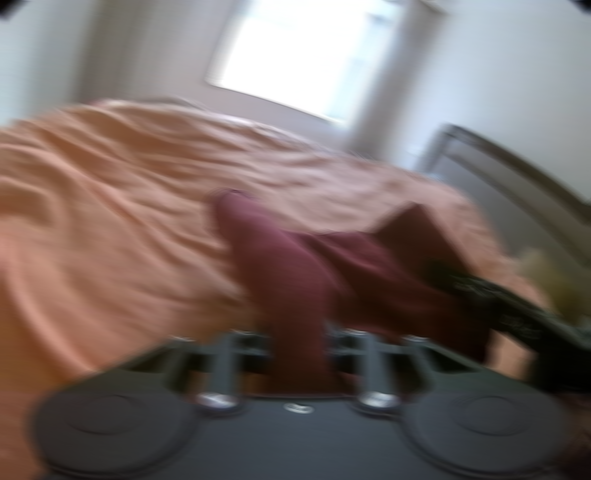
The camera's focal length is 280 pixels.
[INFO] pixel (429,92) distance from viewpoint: 211.4 centimeters
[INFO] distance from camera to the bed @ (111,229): 26.9 centimeters
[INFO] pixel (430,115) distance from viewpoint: 210.0 centimeters
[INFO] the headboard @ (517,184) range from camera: 119.6 centimeters
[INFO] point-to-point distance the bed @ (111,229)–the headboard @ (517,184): 178.4 centimeters
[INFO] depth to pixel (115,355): 16.7 centimeters
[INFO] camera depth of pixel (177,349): 8.6 centimeters
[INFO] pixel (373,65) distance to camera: 227.0 centimeters
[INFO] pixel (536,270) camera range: 90.0 centimeters
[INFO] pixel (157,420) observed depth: 4.8 centimeters
